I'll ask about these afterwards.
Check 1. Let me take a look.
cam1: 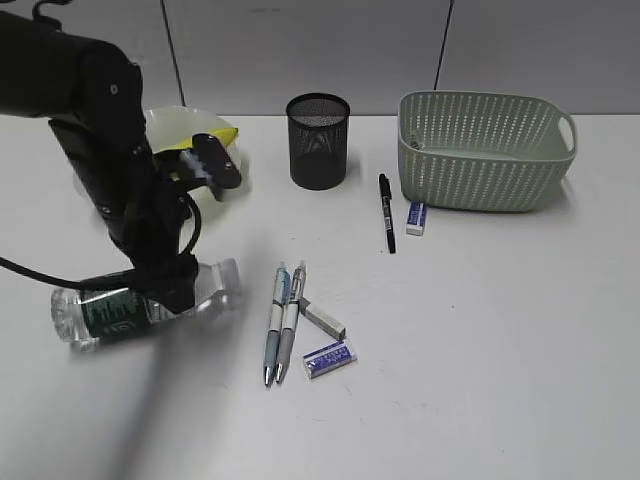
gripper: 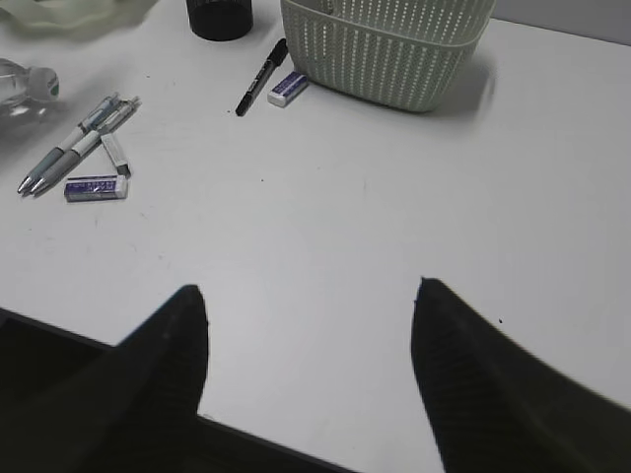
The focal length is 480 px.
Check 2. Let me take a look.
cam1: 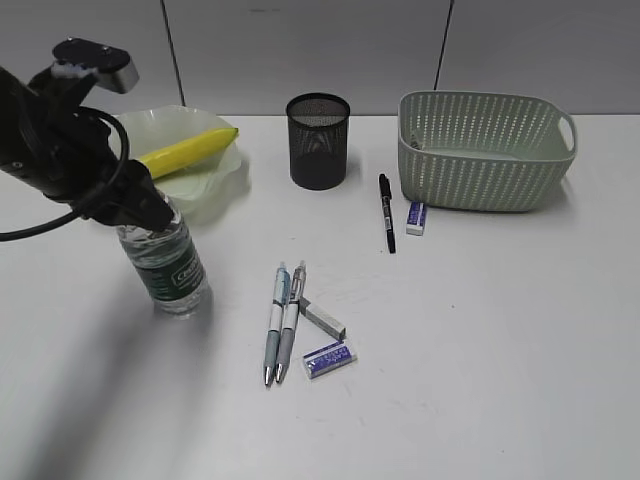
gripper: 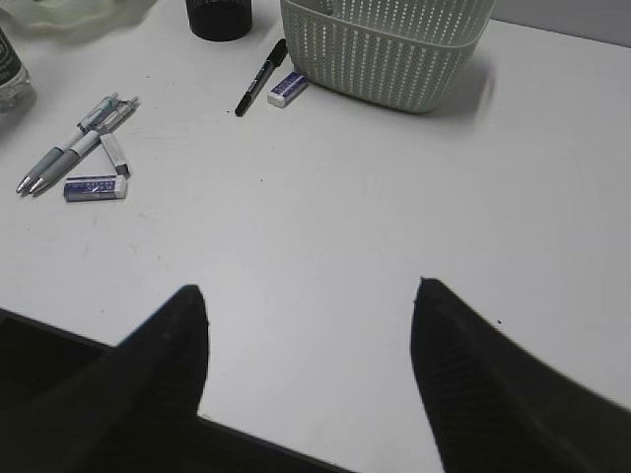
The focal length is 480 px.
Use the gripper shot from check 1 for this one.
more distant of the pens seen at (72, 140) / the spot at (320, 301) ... The pens seen at (72, 140).
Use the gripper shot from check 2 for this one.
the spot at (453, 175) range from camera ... 46.4 cm.
